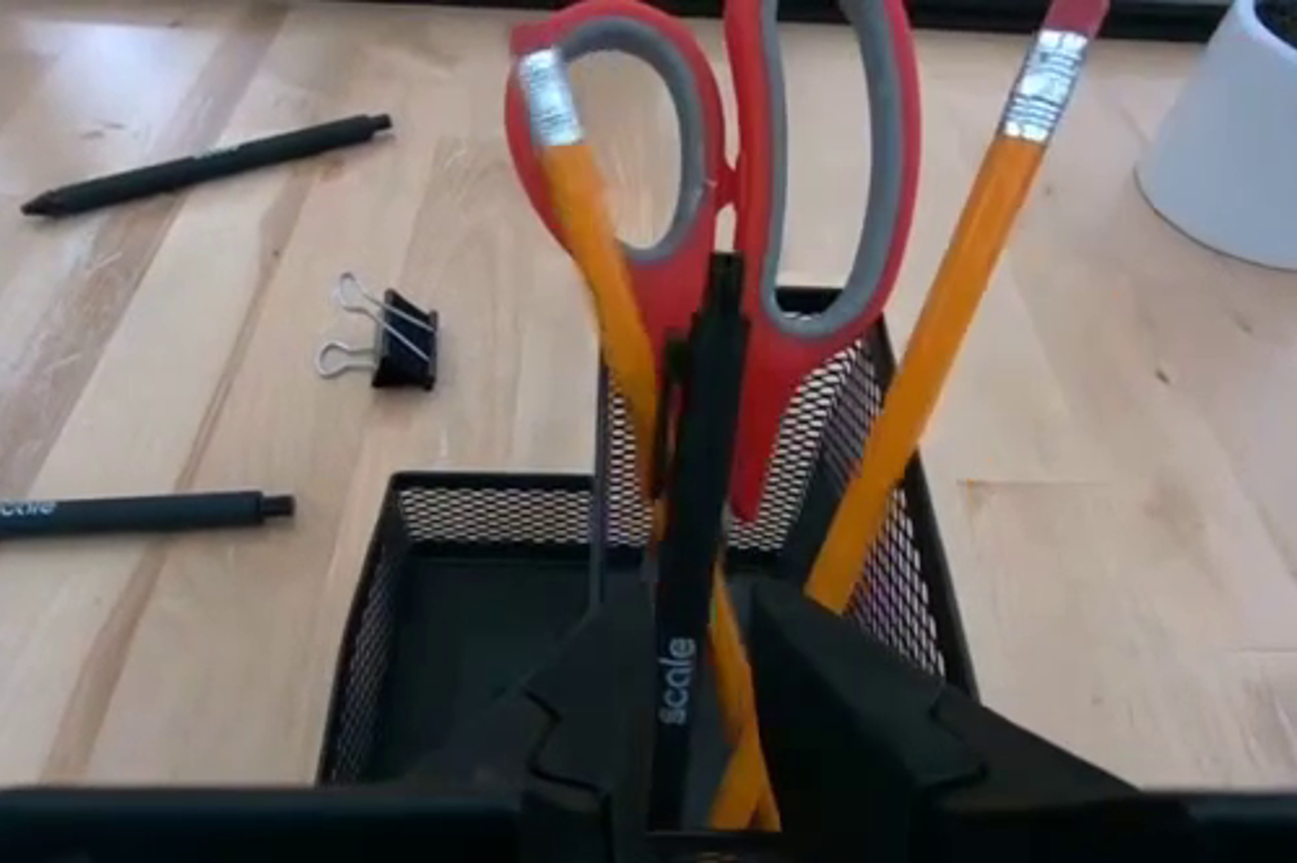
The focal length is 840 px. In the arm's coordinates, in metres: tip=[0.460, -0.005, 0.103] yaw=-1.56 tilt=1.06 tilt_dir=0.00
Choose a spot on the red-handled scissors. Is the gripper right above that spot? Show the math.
Red-handled scissors: pixel (669, 271)
Going straight down, the gripper lands at: (650, 856)
Offset right in the picture ≈ -0.001 m
Offset up in the picture ≈ 0.065 m
Picture right, in the arm's axes = (cos(yaw), sin(yaw)) = (cos(-1.56), sin(-1.56)) = (0.011, -1.000)
Picture up, in the arm's axes = (-sin(yaw), cos(yaw)) = (1.000, 0.011)
Move = offset right * picture right + offset up * picture up = -0.001 * (0.011, -1.000) + 0.065 * (1.000, 0.011) = (0.065, 0.002) m
Target = tip + move = (0.460, -0.005) + (0.065, 0.002) = (0.525, -0.003) m
Distance to move = sqrt(0.065^2 + 0.002^2) = 0.065 m
Lined up (within 0.02 m)? 0.065 >= 0.02, so no
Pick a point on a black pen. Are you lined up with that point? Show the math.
Black pen: pixel (349, 131)
Going straight down, the gripper lands at: (650, 856)
Offset right in the picture ≈ -0.125 m
Offset up in the picture ≈ 0.286 m
Picture right, in the arm's axes = (cos(yaw), sin(yaw)) = (cos(-1.56), sin(-1.56)) = (0.011, -1.000)
Picture up, in the arm's axes = (-sin(yaw), cos(yaw)) = (1.000, 0.011)
Move = offset right * picture right + offset up * picture up = -0.125 * (0.011, -1.000) + 0.286 * (1.000, 0.011) = (0.285, 0.128) m
Target = tip + move = (0.460, -0.005) + (0.285, 0.128) = (0.745, 0.123) m
Distance to move = sqrt(0.285^2 + 0.128^2) = 0.312 m
Lined up (within 0.02 m)? 0.312 >= 0.02, so no
